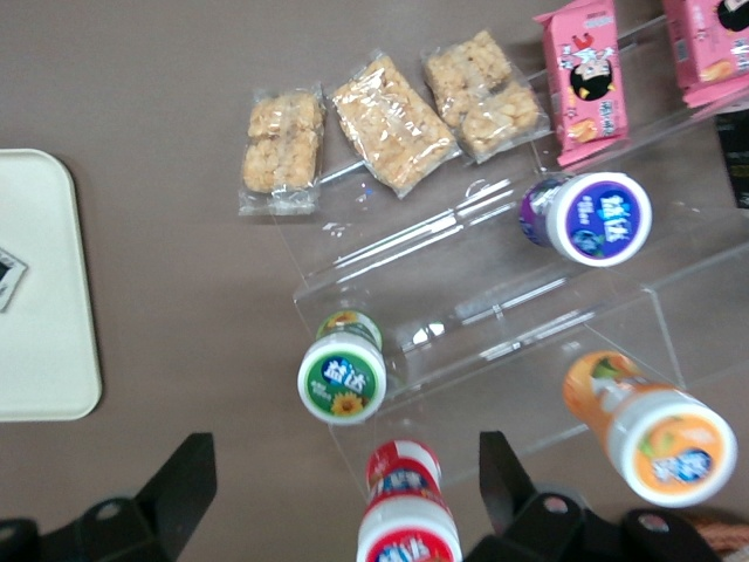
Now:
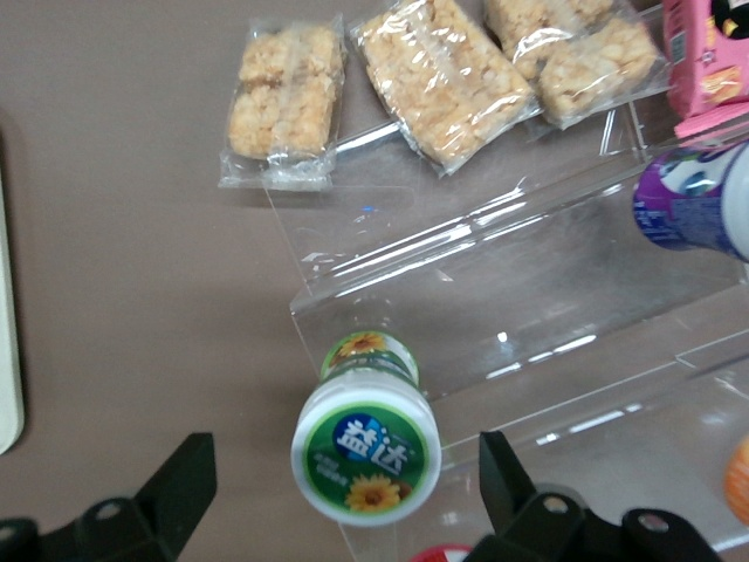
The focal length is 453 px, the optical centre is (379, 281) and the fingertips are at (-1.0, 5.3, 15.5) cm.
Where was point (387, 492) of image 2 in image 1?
[355, 402]
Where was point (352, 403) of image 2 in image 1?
[332, 351]
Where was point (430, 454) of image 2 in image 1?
[378, 379]
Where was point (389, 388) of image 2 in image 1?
[354, 342]
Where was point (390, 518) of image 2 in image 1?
[358, 418]
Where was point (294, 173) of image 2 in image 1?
[291, 202]
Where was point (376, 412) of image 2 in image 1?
[346, 356]
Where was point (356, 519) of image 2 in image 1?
[338, 420]
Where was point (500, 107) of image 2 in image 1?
[432, 150]
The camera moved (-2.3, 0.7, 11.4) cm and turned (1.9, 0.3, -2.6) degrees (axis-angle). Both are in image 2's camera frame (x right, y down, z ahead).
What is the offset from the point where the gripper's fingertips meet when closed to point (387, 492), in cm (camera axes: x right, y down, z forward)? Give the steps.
In image 1: (355, 402)
Lens distortion: small
Corrected for the turn = (355, 402) rotated by (-1.9, -0.3, 2.6) degrees = (347, 417)
Parallax in y = 417 - 492 = -75 px
Pixels from centre = 417 - 281 = 136 px
Depth = (focal length * move down - pixels from centre * move ahead) / parallax = (453 * 0.7 - 136 * 11.4) / (-75) = (317.1 - 1550.4) / (-75) = -1233.3 / (-75) = 16.4 cm
Right of the camera = (x - centre x) * depth / focal length = (387 - 379) * 16.4 / 453 = 0.3 cm
Down from the camera = (y - centre y) * depth / focal length = (492 - 281) * 16.4 / 453 = 7.6 cm
From the fingertips = (right, down, depth) - fingertips = (0.3, 7.6, 16.4) - (-1.0, 5.3, 15.5) = (1.3, 2.3, 0.9) cm
Between the fingers? no
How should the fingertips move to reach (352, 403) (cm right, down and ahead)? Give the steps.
In image 1: (332, 351)
Lens distortion: small
Corrected for the turn = (332, 351) rotated by (-1.9, -0.3, 2.6) degrees = (326, 364)
Parallax in y = 364 - 403 = -39 px
Pixels from centre = 364 - 281 = 83 px
Depth = (focal length * move down - pixels from centre * move ahead) / parallax = (453 * 0.7 - 83 * 11.4) / (-39) = (317.1 - 946.2) / (-39) = -629.1 / (-39) = 16.1 cm
Right of the camera = (x - centre x) * depth / focal length = (352 - 379) * 16.1 / 453 = -1.0 cm
Down from the camera = (y - centre y) * depth / focal length = (403 - 281) * 16.1 / 453 = 4.3 cm
From the fingertips = (right, down, depth) - fingertips = (-1.0, 4.3, 16.1) - (-1.0, 5.3, 15.5) = (0.0, -1.0, 0.6) cm
Between the fingers? maybe
